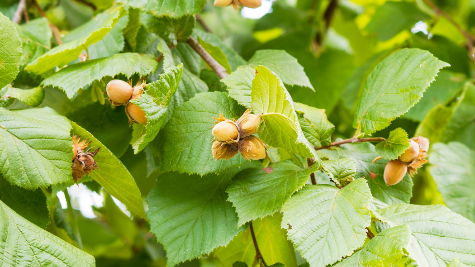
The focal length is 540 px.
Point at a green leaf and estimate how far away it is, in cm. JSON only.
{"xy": [100, 70], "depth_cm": 38.1}
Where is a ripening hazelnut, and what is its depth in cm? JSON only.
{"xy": [252, 148], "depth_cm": 33.7}
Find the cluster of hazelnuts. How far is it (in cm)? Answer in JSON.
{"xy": [238, 137], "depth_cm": 33.8}
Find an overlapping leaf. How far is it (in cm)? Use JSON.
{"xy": [76, 44], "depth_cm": 40.0}
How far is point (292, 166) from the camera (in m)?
0.38
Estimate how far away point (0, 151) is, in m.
0.33
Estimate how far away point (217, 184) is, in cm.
38.8
